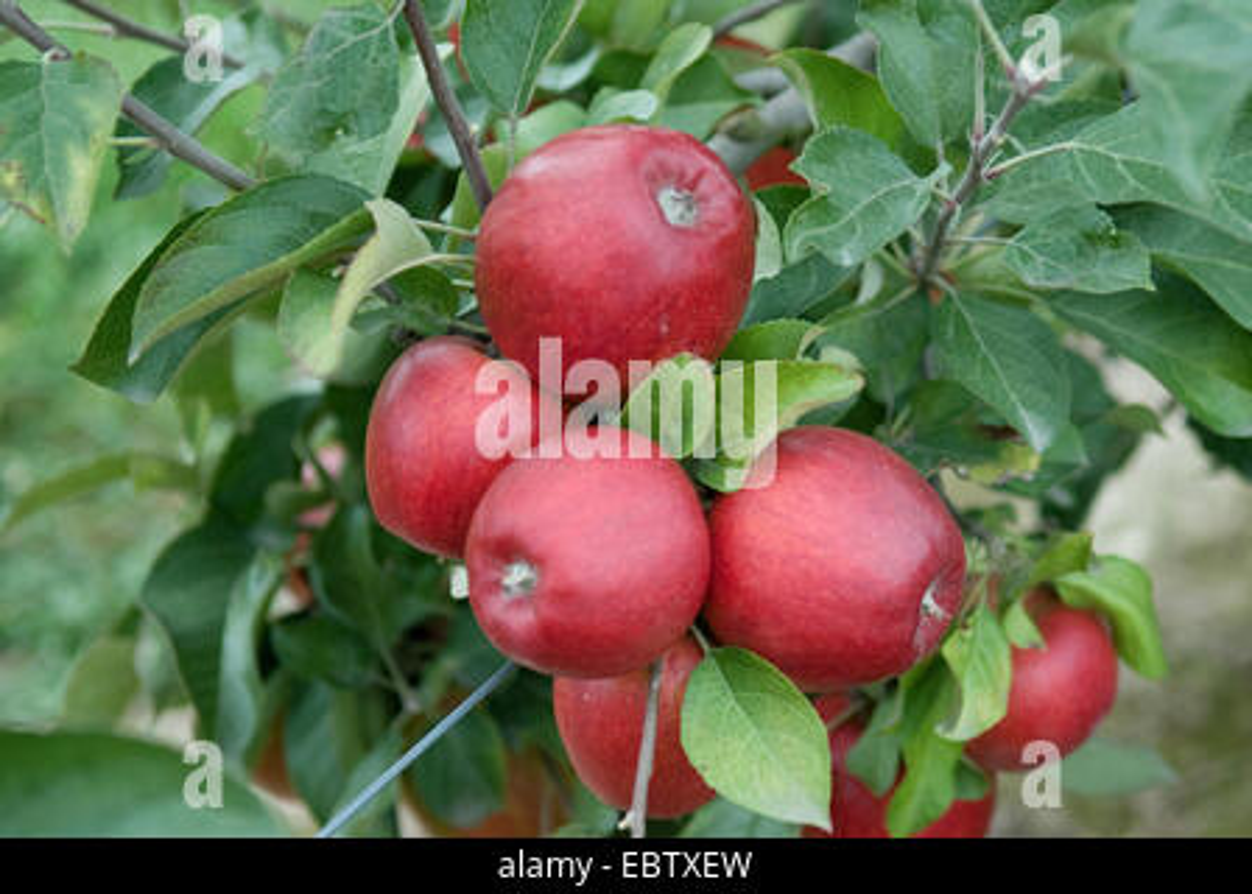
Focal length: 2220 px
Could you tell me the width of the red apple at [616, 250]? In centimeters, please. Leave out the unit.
7.7
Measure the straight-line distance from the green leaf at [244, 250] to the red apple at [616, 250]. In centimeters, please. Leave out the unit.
10.6
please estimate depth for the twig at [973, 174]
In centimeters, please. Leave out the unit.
65.7
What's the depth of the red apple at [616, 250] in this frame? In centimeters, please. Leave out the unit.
59.6
